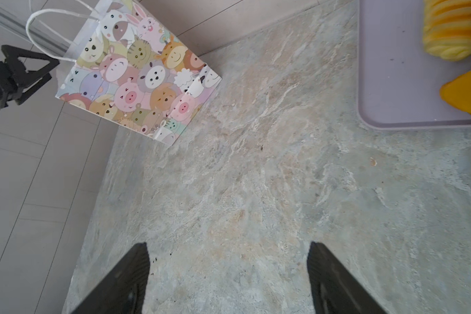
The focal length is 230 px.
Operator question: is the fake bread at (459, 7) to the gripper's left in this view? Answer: no
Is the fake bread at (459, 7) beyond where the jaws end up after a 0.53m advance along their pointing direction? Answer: no
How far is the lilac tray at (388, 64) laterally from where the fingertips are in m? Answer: It's 0.248m to the right.
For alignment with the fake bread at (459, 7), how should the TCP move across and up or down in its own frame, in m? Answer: Move the gripper 0.290m to the right and 0.082m up.
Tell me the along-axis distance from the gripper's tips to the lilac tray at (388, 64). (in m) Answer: Still 0.280m.
